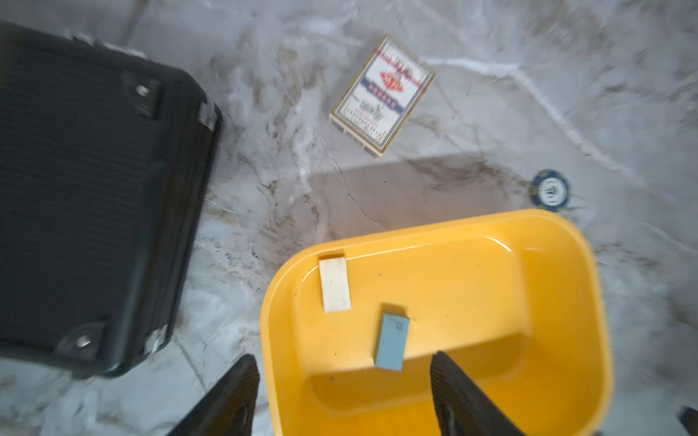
Exercise: find the lateral displacement from the fingertips to the blue eraser at [393, 341]. Report lengths in centimeters. Tell me briefly. -> Estimate: 4.2 centimetres to the right.
How far off is the flat black case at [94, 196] from whoever took this picture, in centimeters? Tell me briefly. -> Maybe 16.0 centimetres.
how far to the poker chip from the fingertips
Report lengths in centimeters. Tell me briefly. -> Something like 26.4 centimetres.
left or right of the gripper, the yellow storage box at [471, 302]? Tell me briefly. -> Right, no doubt.
Sideways and up-down adjustment to point the claw at the flat black case, in centimeters? Tell me briefly. -> Correction is 16.3 centimetres to the left and 3.2 centimetres up.
Left/right offset of the white eraser at [334, 285] with respect to the end effector, in centimeters? Tell me briefly. -> Close to 1.0 centimetres to the left.
Would a 6 centimetres advance of the TCP along its approach vector fall short of the yellow storage box? (yes/no) -> Yes
